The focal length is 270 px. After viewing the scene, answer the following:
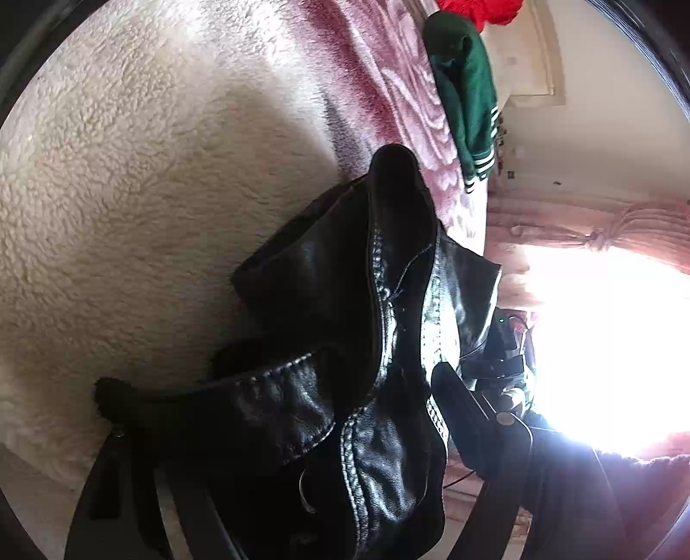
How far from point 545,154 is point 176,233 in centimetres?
223.6

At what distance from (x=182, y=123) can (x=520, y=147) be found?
2080mm

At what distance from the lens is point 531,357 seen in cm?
143.2

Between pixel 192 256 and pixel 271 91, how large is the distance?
0.100m

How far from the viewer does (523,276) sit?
1.331 meters

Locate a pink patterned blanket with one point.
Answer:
(388, 86)

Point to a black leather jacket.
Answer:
(345, 344)

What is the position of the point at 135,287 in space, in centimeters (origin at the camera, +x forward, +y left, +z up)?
(7.9, 8.1, 0.3)

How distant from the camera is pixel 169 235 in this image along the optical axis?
89 millimetres

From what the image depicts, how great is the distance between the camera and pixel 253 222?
122 millimetres

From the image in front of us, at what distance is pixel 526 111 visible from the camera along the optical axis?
3.604 feet

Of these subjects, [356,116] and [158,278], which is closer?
[158,278]

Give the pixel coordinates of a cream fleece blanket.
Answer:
(151, 194)

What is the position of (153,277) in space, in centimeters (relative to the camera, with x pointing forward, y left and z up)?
(8.6, 7.6, 0.7)

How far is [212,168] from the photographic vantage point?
0.322 feet

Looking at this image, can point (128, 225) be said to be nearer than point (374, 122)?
Yes

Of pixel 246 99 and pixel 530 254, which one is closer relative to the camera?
pixel 246 99

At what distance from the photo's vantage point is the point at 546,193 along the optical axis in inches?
57.36

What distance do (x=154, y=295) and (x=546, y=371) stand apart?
202.9 centimetres

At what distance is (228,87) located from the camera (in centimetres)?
9.1
